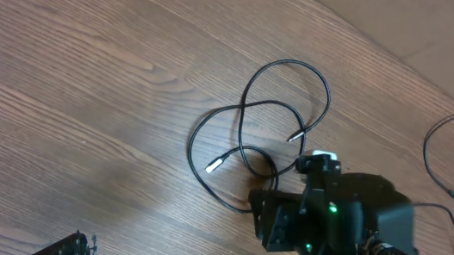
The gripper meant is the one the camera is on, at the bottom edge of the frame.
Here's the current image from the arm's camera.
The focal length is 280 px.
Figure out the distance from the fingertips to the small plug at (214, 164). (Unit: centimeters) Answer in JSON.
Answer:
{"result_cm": 34.4}
